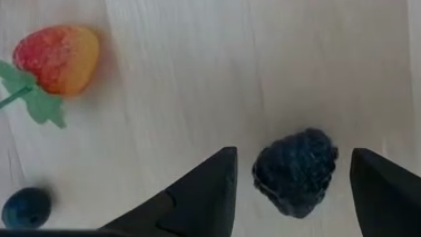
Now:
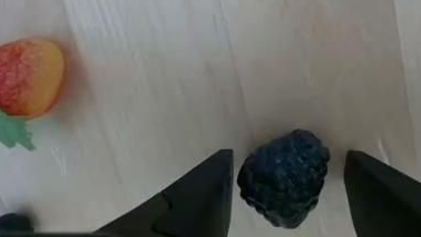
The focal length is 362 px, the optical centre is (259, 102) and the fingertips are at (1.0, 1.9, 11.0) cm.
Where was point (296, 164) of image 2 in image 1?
[309, 159]
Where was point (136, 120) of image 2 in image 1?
[160, 108]
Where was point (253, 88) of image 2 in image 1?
[272, 86]
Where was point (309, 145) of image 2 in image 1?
[320, 142]
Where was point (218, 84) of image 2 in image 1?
[240, 79]
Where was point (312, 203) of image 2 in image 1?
[320, 195]
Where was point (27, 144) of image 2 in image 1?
[58, 121]
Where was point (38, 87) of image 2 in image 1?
[76, 69]
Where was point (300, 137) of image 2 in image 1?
[312, 136]
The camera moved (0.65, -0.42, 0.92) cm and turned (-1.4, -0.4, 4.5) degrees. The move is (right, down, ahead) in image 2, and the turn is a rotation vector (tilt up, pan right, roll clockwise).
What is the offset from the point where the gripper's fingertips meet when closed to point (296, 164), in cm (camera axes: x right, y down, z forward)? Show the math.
Match in image 1: (309, 159)
Lens distortion: small
Without the rotation = (309, 159) rotated by (1.4, 0.4, -4.5) degrees = (315, 146)
Parallax in x = 315 - 296 = 19 px
Pixels from centre = 315 - 259 = 56 px
Depth = (focal length * move right - pixels from centre * move ahead) / parallax = (362 * 0.65 - 56 * 0.92) / 19 = (235.3 - 51.52) / 19 = 183.78 / 19 = 9.7 cm
Right of the camera = (x - centre x) * depth / focal length = (296 - 259) * 9.7 / 362 = 1.0 cm
Down from the camera = (y - centre y) * depth / focal length = (164 - 102) * 9.7 / 362 = 1.7 cm
Offset = (right, down, depth) - fingertips = (1.0, 1.7, 9.7) - (1.0, 1.9, 11.0) = (0.0, -0.2, -1.3) cm
If I closed now, would that point be between the fingertips? yes
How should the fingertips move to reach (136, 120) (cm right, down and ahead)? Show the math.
Match in image 1: (160, 108)
Lens distortion: small
Without the rotation = (160, 108) rotated by (1.4, 0.4, -4.5) degrees = (163, 107)
Parallax in x = 163 - 136 = 27 px
Pixels from centre = 163 - 259 = -96 px
Depth = (focal length * move right - pixels from centre * move ahead) / parallax = (362 * 0.65 - (-96) * 0.92) / 27 = (235.3 - (-88.32)) / 27 = 323.62 / 27 = 12.0 cm
Right of the camera = (x - centre x) * depth / focal length = (136 - 259) * 12.0 / 362 = -4.1 cm
Down from the camera = (y - centre y) * depth / focal length = (120 - 102) * 12.0 / 362 = 0.6 cm
Offset = (right, down, depth) - fingertips = (-4.1, 0.6, 12.0) - (1.0, 1.9, 11.0) = (-5.1, -1.3, 1.0) cm
If I closed now, would that point be between the fingertips? no
